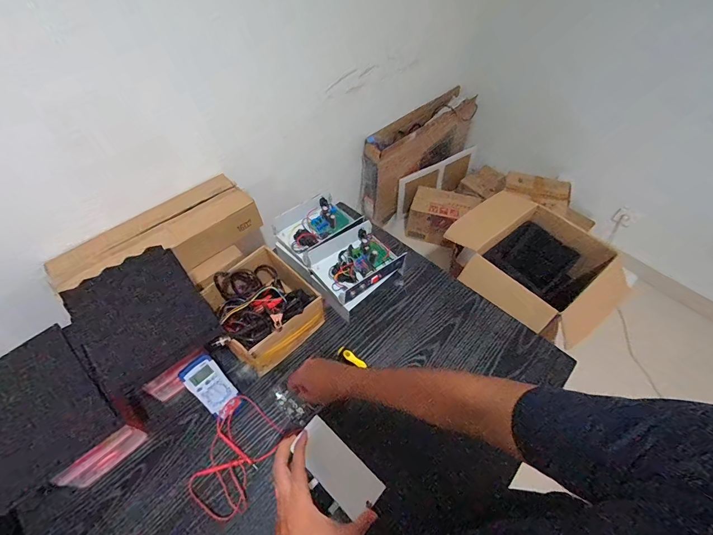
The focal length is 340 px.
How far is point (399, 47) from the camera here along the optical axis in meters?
1.564

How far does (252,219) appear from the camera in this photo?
1.096 metres

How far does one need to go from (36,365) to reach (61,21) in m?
1.038

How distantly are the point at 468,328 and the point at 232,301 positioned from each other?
1.852 feet

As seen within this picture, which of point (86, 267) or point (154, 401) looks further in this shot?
point (86, 267)

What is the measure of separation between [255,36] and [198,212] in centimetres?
75.6

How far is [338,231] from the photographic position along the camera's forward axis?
910 mm

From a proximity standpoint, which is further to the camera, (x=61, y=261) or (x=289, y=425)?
(x=61, y=261)

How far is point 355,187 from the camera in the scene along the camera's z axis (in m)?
1.778

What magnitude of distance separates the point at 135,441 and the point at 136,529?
14.4 centimetres

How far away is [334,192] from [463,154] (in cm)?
74.4

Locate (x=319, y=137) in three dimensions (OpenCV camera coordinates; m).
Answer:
(-0.178, -0.627, 1.639)

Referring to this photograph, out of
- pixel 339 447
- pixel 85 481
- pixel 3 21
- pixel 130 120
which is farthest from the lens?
pixel 130 120

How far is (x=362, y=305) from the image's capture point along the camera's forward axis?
0.859m

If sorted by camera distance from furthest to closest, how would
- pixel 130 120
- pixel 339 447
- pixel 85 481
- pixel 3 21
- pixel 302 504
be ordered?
pixel 130 120
pixel 3 21
pixel 85 481
pixel 339 447
pixel 302 504

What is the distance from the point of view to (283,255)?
2.960 ft

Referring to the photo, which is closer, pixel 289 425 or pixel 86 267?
pixel 289 425

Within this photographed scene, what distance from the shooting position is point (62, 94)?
40.49 inches

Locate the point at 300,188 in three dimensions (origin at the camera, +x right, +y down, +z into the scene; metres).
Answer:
(-0.259, -0.362, 1.557)

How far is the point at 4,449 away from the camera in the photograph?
0.554 m

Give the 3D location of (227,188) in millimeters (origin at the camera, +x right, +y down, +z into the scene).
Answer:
(-408, -250, 1074)

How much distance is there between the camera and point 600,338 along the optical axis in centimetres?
173.3

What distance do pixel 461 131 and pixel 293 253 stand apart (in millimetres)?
1299
